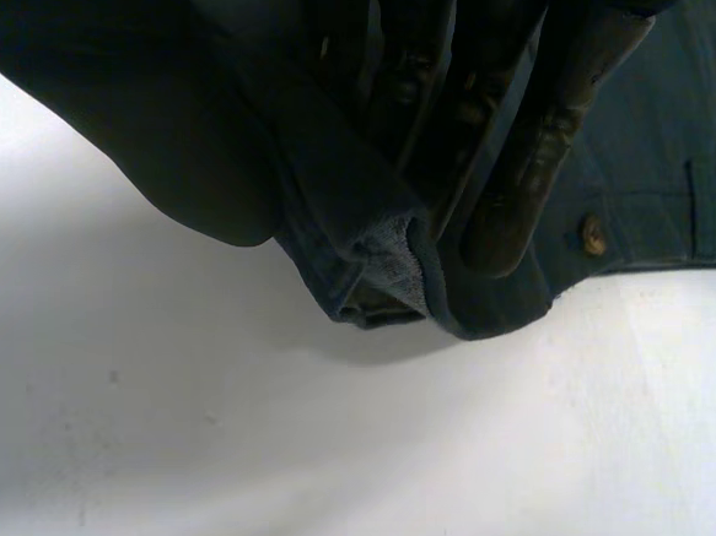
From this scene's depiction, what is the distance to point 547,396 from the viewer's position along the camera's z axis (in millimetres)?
208

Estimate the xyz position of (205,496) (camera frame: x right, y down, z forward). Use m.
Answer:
(-0.045, 0.068, 0.143)

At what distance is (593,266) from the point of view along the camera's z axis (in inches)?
9.20

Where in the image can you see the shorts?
(385, 280)

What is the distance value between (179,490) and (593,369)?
18.0 cm

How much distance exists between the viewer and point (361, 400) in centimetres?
16.9

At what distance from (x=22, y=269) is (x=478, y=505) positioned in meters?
0.173

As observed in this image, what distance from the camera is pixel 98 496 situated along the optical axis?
133 millimetres

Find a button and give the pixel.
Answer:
(592, 232)

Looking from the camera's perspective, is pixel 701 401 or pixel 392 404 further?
pixel 701 401

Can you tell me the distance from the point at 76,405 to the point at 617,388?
0.220 m

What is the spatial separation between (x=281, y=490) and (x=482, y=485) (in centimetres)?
7.9

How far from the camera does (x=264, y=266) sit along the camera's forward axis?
0.537ft

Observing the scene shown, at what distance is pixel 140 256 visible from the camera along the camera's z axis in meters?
0.148

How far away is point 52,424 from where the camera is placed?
13.1cm

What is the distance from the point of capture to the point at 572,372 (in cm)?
21.7

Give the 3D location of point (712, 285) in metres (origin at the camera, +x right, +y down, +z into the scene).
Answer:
(0.197, 0.009, 0.273)
